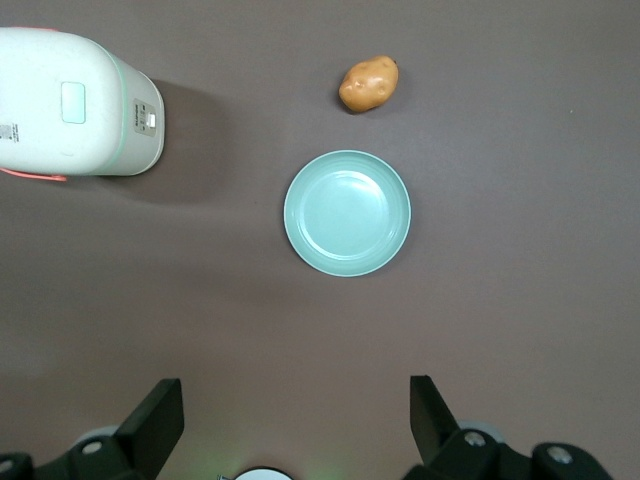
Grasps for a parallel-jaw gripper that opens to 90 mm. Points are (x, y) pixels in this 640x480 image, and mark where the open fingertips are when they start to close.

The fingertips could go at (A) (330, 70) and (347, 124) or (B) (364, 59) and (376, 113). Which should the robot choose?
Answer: B

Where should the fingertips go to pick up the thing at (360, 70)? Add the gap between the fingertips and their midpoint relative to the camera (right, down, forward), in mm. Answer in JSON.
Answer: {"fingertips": [[358, 59], [378, 114]], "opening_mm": 85, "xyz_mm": [66, -230, 573]}

